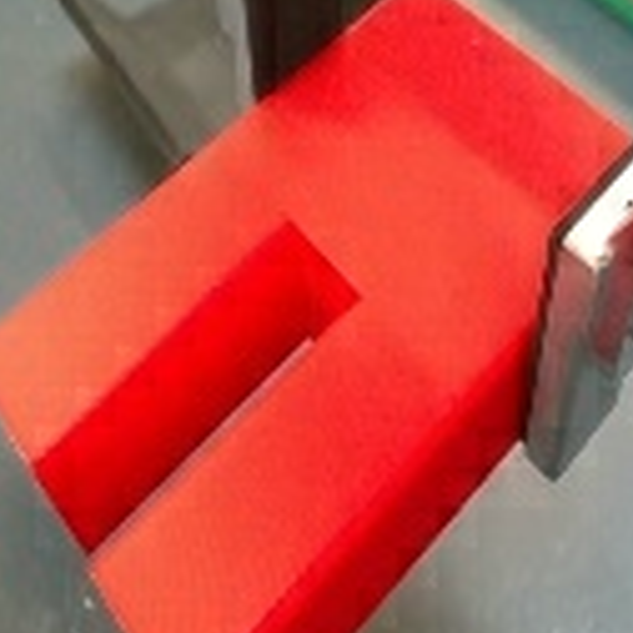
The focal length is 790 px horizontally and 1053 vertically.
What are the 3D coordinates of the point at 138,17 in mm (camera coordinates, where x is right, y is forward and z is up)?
(-79, 374, 100)

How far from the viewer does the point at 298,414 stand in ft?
0.41

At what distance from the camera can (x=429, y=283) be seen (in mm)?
131

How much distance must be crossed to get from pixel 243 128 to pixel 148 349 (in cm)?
4.0

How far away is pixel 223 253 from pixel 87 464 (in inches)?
1.39

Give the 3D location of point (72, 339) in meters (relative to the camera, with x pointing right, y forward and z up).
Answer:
(-0.041, 0.136, -0.003)

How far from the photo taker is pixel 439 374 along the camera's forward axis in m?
0.12

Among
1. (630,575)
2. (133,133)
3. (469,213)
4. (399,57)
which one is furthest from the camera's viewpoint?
(133,133)

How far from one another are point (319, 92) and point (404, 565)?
0.232 ft

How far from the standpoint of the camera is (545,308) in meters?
0.12

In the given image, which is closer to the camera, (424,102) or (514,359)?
(514,359)

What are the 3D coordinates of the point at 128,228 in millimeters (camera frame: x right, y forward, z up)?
(-34, 147, 12)

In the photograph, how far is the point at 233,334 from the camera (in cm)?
14.4

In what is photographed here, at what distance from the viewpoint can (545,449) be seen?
0.438 ft

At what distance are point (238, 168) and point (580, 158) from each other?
0.06 metres

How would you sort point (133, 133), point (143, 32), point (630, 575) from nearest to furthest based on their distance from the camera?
point (630, 575)
point (133, 133)
point (143, 32)

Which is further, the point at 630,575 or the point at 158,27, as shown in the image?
the point at 158,27

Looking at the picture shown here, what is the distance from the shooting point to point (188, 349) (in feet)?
0.45

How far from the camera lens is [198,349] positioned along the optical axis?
14.0 cm

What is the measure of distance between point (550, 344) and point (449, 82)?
2.00 inches

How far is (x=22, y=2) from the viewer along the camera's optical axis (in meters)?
0.40

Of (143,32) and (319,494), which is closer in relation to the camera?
(319,494)

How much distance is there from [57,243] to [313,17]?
0.598 ft
